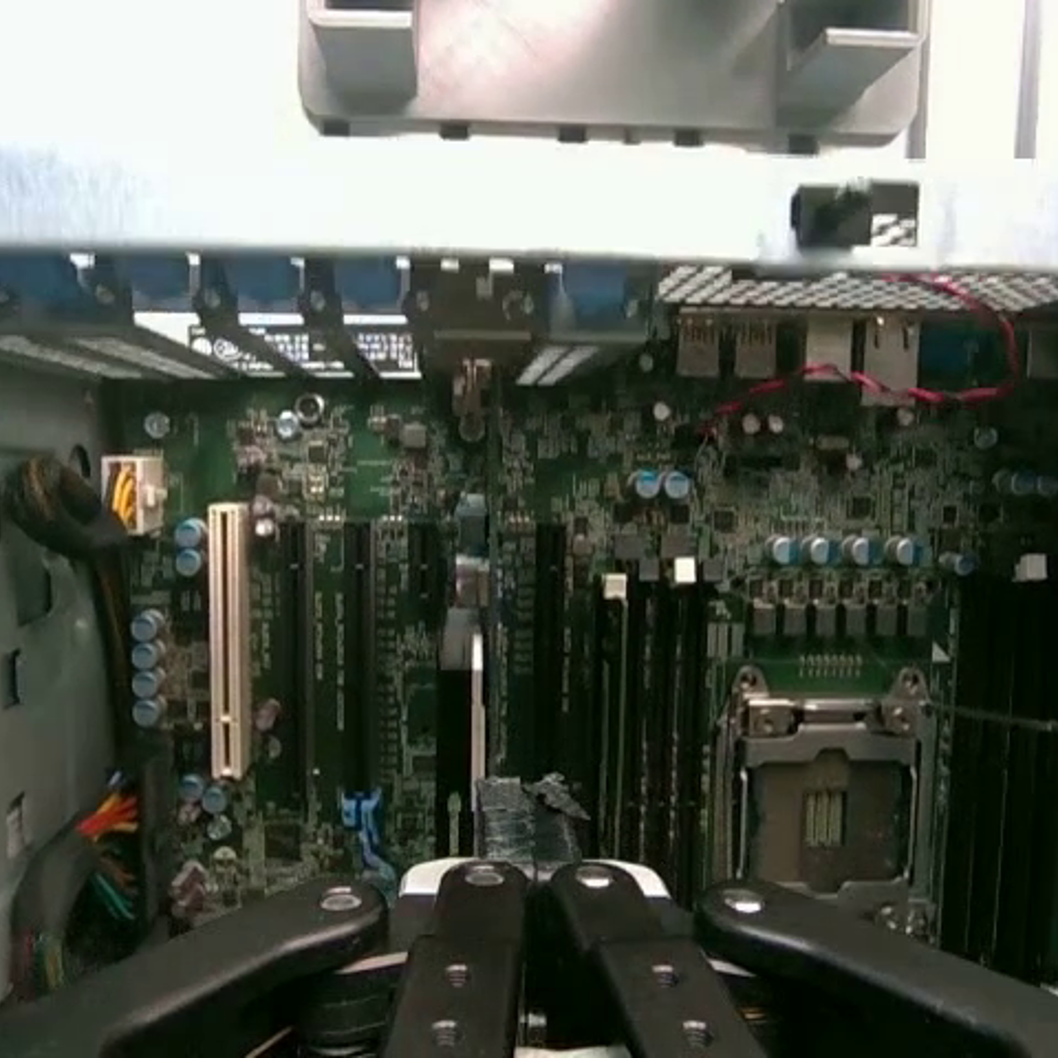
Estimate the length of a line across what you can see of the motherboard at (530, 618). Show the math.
Physical size ≈ 27.1 cm
Opposite edges: (135, 614), (959, 624)
Size in the image = √((959 − 135)² + (624 − 614)²) = 824 px
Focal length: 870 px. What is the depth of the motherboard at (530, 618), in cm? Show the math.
Depth = focal length × physical size / size in the image = 870 × 27.1 / 824 = 28.6 cm
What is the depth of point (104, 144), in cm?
12.4
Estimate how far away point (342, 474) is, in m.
0.279
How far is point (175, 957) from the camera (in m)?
0.087
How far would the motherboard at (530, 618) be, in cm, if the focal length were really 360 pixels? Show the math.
Depth = focal length × physical size / size in the image = 360 × 27.1 / 824 = 11.8 cm
